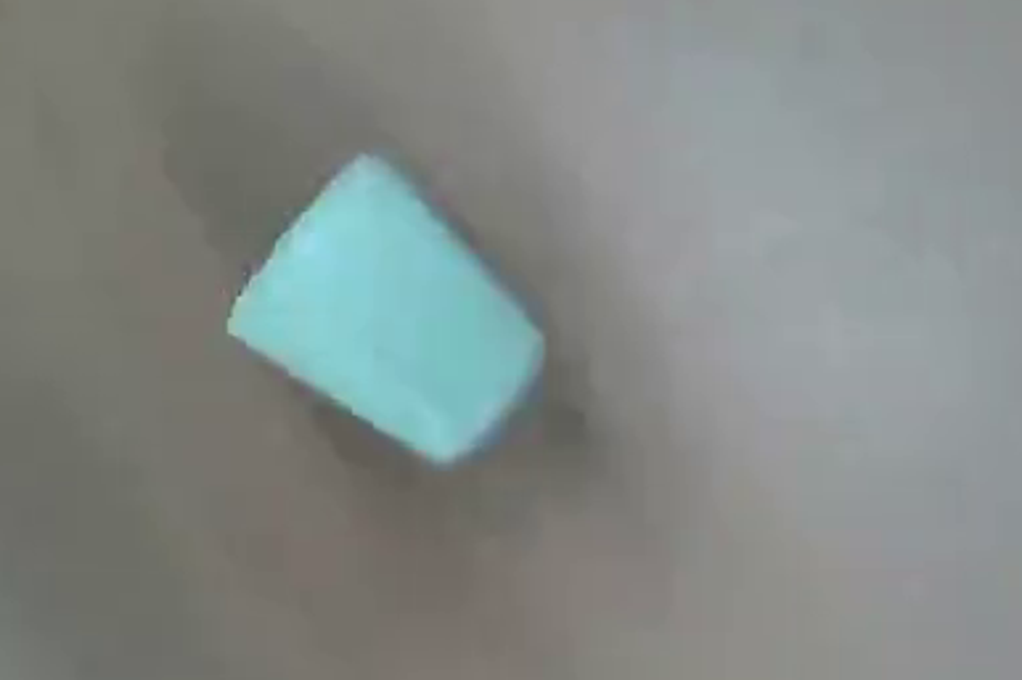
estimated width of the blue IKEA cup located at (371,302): 0.086 m
